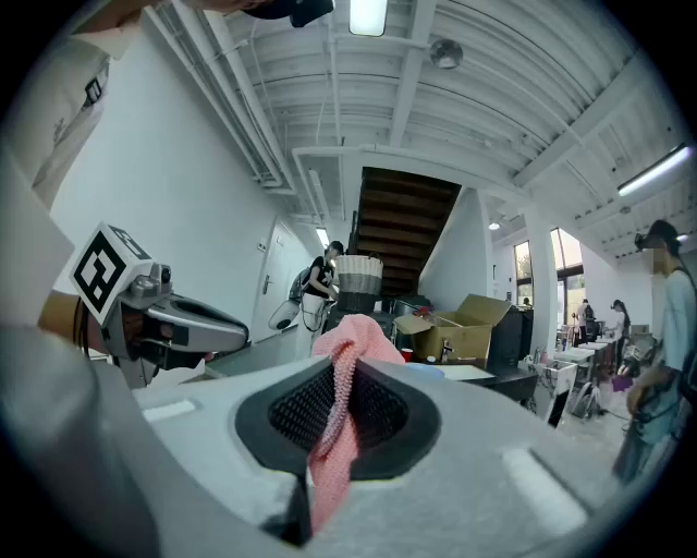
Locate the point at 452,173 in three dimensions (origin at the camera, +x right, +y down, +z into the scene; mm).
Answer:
(1191, -1114, 1453)

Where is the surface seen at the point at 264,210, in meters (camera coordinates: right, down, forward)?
(-1.192, -0.957, 2.226)

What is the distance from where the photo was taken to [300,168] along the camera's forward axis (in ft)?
5.623

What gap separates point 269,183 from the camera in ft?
6.421

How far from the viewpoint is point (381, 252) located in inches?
105.87

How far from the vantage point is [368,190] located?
81.59 inches

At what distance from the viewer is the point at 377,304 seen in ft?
6.976

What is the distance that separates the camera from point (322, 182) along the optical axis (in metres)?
2.236

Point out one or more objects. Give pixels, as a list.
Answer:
- pink cloth (354, 338)

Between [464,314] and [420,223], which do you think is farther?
[420,223]

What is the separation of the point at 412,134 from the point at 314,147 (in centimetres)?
105.8

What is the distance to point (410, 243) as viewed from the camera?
2.599 m

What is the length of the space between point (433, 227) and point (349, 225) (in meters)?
1.590

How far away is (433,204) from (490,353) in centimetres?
192.7

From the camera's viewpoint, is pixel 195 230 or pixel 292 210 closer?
pixel 195 230

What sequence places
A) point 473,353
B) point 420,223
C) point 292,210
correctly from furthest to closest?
point 292,210
point 420,223
point 473,353

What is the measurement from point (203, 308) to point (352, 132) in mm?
2077

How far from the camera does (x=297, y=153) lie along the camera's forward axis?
1463 mm
